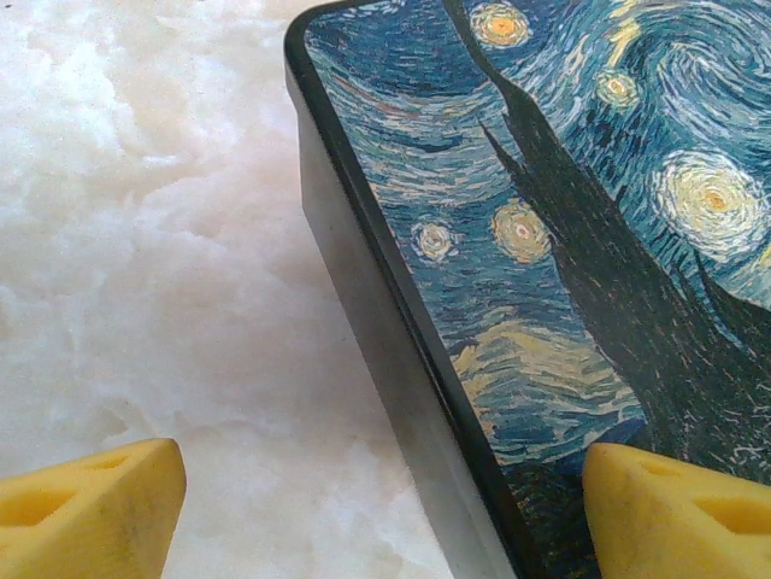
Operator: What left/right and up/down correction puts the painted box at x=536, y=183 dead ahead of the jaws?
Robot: Right: 0.037 m, up: 0.045 m.
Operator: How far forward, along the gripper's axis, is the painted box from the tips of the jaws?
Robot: About 0.046 m.
